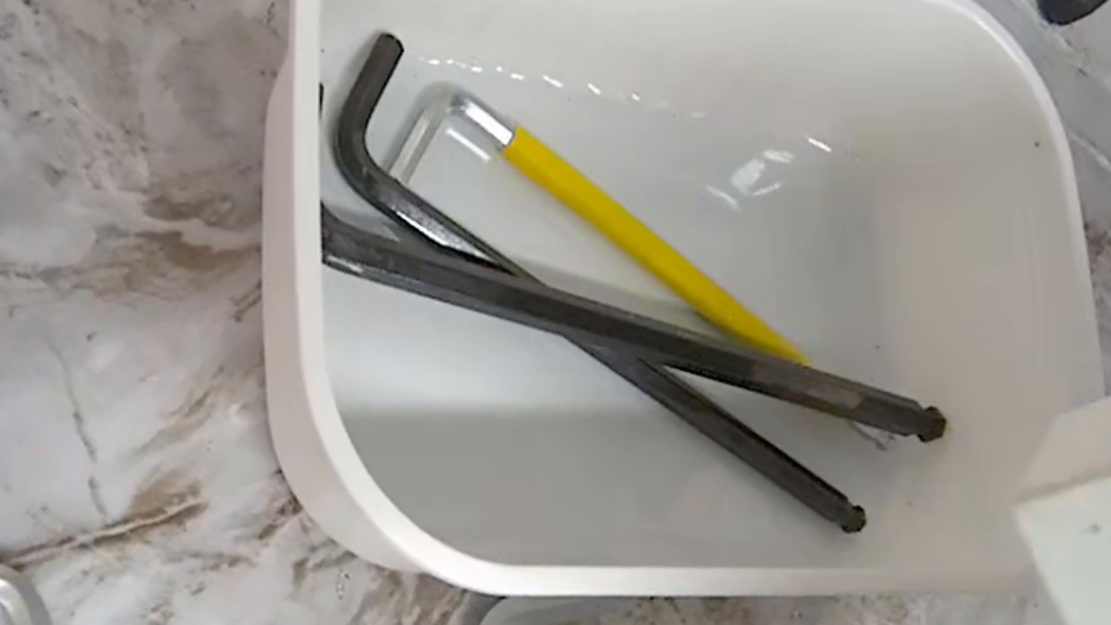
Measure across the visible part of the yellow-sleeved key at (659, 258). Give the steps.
Real size ≈ 10.8 cm
Edge pixels: (509, 140), (788, 360)
Size in pixels = √((788 - 509)² + (360 - 140)²) = 355 px
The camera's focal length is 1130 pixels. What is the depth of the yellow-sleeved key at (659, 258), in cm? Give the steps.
Depth = focal length × real size / size in pixels = 1130 × 10.8 / 355 = 34.4 cm
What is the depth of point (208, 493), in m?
0.279
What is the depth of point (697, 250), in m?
0.348
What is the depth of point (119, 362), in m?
0.274
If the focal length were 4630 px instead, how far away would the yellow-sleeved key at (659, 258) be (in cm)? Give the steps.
Depth = focal length × real size / size in pixels = 4630 × 10.8 / 355 = 140.9 cm
